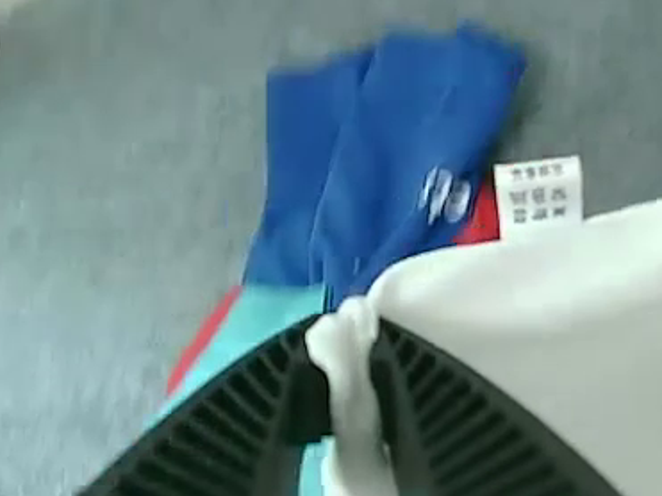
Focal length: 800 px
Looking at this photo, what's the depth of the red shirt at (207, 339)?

41.7 centimetres.

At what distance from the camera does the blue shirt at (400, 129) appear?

40.5 centimetres.

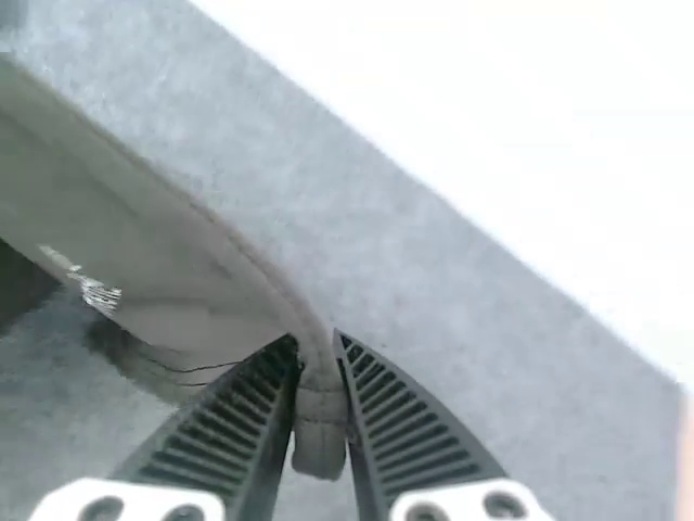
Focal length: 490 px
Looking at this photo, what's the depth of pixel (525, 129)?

46.8 centimetres.

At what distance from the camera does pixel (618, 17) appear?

37.5 centimetres.

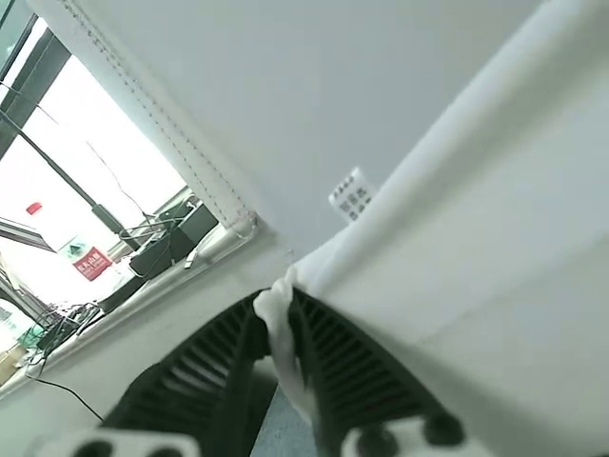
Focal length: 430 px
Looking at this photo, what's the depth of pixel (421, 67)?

49.5 centimetres.

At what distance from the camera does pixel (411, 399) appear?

8.6 centimetres.

